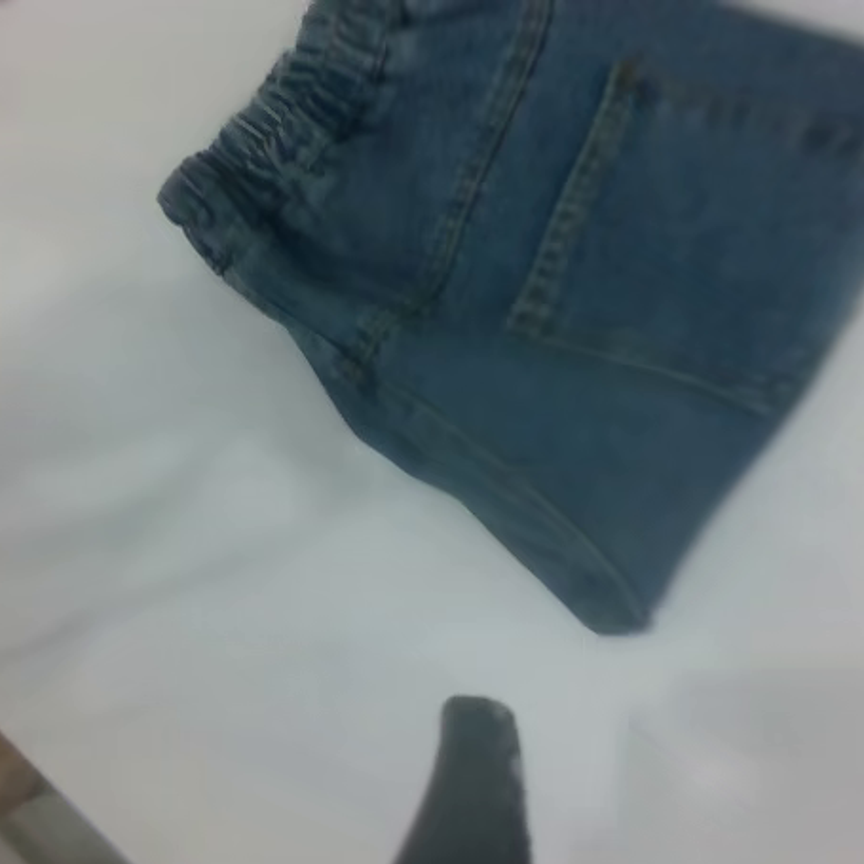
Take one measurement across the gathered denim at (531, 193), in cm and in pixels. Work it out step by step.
Physical size ≈ 26.1 cm
Opposite edges: (299, 38), (810, 380)
Size in the image = sqrt((810 - 299)^2 + (380 - 38)^2) = 615 px
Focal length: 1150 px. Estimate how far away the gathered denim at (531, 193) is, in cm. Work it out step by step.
Distance = focal length * physical size / size in the image = 1150 * 26.1 / 615 = 48.8 cm
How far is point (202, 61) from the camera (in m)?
0.55
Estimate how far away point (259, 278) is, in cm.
50.0
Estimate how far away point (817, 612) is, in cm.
45.3
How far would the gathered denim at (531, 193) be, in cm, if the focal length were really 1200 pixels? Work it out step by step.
Distance = focal length * physical size / size in the image = 1200 * 26.1 / 615 = 50.9 cm
